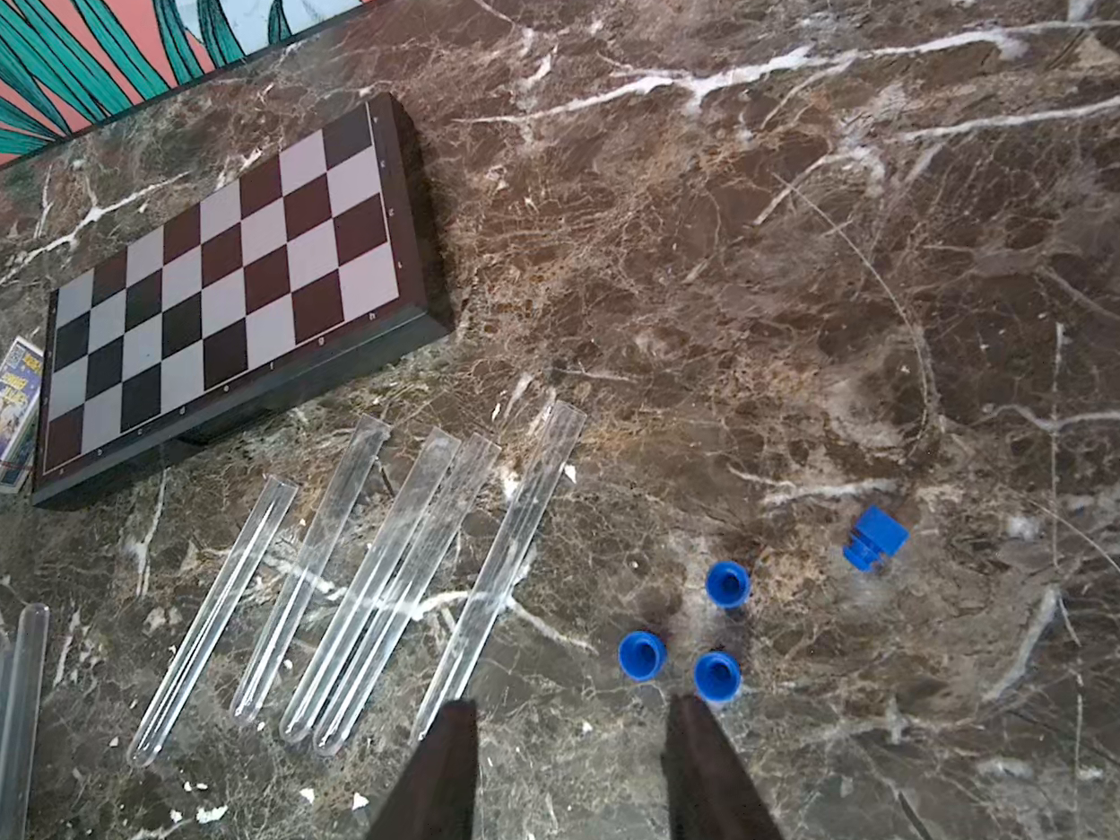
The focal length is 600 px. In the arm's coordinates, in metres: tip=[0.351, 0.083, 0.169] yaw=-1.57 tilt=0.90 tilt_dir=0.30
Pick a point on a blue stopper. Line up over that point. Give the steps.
Blue stopper: pixel (716, 669)
Going straight down, the gripper lands at: (707, 680)
Gap right in the image ~ 0.004 m
Gap up in the image ~ 0.004 m
Image right, in the arm's axes = (cos(yaw), sin(yaw)) = (cos(-1.57), sin(-1.57)) = (0.001, -1.000)
Image up, in the arm's axes = (-sin(yaw), cos(yaw)) = (1.000, 0.001)
Move = gap right * image right + gap up * image up = 0.004 * (0.001, -1.000) + 0.004 * (1.000, 0.001) = (0.004, -0.004) m
Target = tip + move = (0.351, 0.083) + (0.004, -0.004) = (0.355, 0.079) m
Length of the move = sqrt(0.004**2 + (-0.004)**2) = 0.006 m
Lined up already (within 0.02 m)? 0.006 < 0.02, so yes
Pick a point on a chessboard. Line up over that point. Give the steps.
Chessboard: pixel (280, 292)
Going straight down, the gripper lands at: (707, 680)
Gap right in the image ~ -0.214 m
Gap up in the image ~ 0.179 m
Image right, in the arm's axes = (cos(yaw), sin(yaw)) = (cos(-1.57), sin(-1.57)) = (0.001, -1.000)
Image up, in the arm's axes = (-sin(yaw), cos(yaw)) = (1.000, 0.001)
Move = gap right * image right + gap up * image up = -0.214 * (0.001, -1.000) + 0.179 * (1.000, 0.001) = (0.179, 0.214) m
Target = tip + move = (0.351, 0.083) + (0.179, 0.214) = (0.530, 0.297) m
Length of the move = sqrt(0.179**2 + 0.214**2) = 0.279 m
Lined up already (within 0.02 m)? 0.279 >= 0.02, so no
